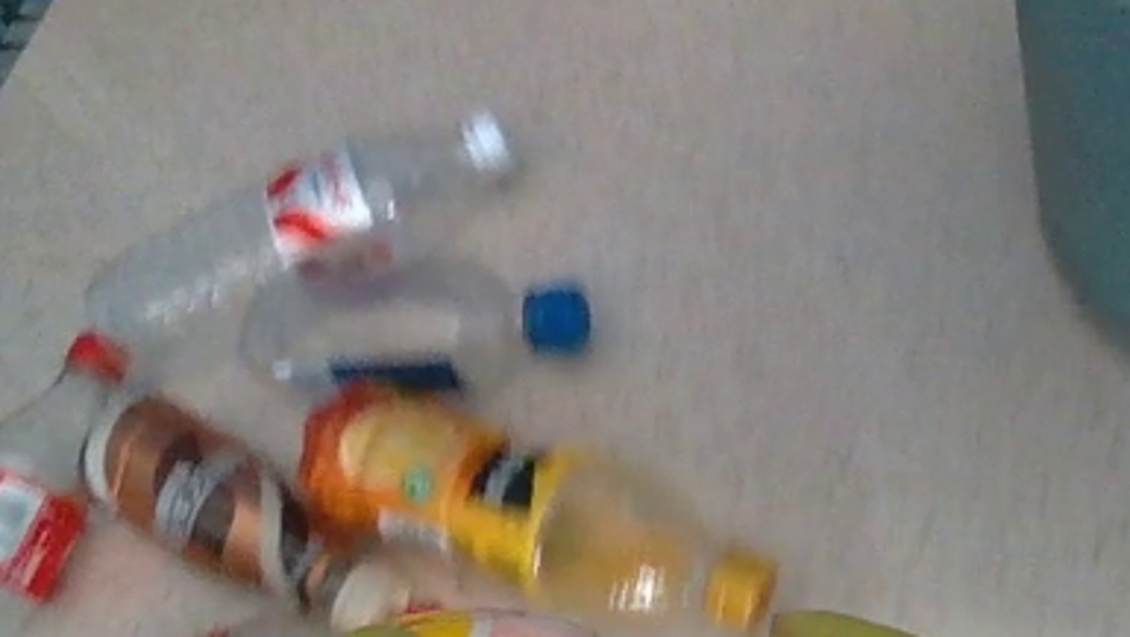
| which farther the red cap or the orange-juice bottle located at (565, 523) | The red cap |
| object width the orange-juice bottle located at (565, 523) | 5 cm |
